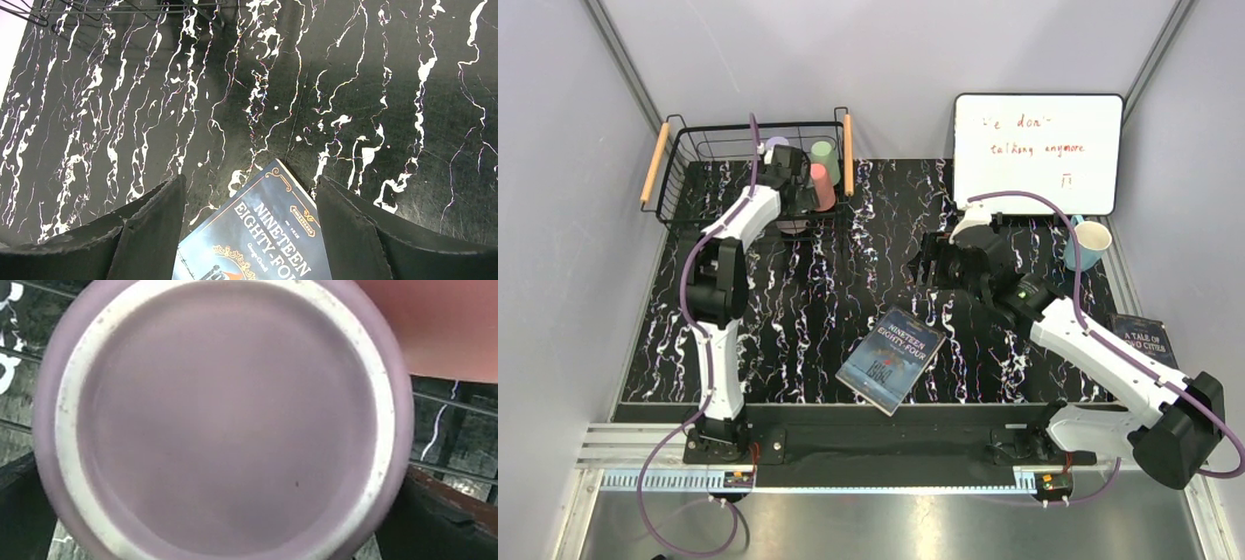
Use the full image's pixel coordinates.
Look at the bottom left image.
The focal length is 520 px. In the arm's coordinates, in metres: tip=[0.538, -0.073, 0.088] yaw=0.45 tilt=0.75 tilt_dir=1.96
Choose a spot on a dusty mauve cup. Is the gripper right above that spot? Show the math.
Dusty mauve cup: pixel (223, 417)
Spot straight below the gripper: (214, 459)
Error right in the picture ≈ -0.001 m
Error up in the picture ≈ 0.019 m
Picture right, in the arm's axes = (cos(yaw), sin(yaw)) = (cos(0.45), sin(0.45)) = (0.900, 0.435)
Picture up, in the arm's axes = (-sin(yaw), cos(yaw)) = (-0.435, 0.900)
Move = error right · picture right + error up · picture up = -0.001 · (0.900, 0.435) + 0.019 · (-0.435, 0.900) = (-0.009, 0.017) m
New position = tip + move = (0.538, -0.073) + (-0.009, 0.017) = (0.529, -0.056) m
Distance to move = √((-0.009)² + 0.017²) = 0.019 m
Lined up (within 0.02 m)? 0.019 < 0.02, so yes
